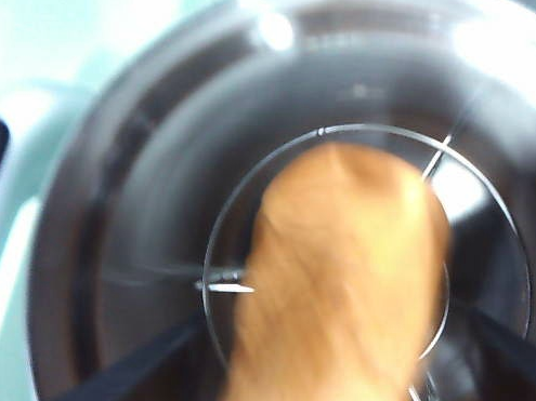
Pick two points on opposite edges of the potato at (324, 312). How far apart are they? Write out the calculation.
Actual size ≈ 4.7 cm
Endpoints: (236, 297), (431, 331)
Size in pixels = √((431 - 236)² + (331 - 297)²) = 198 px
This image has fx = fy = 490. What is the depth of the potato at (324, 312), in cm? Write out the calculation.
Distance from the camera = focal length × actual size / size in pixels = 490 × 4.7 / 198 = 11.6 cm
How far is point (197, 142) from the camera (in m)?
0.132
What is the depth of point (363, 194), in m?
0.117
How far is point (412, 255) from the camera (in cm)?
11.2
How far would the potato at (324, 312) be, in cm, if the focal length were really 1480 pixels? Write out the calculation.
Distance from the camera = focal length × actual size / size in pixels = 1480 × 4.7 / 198 = 35.1 cm
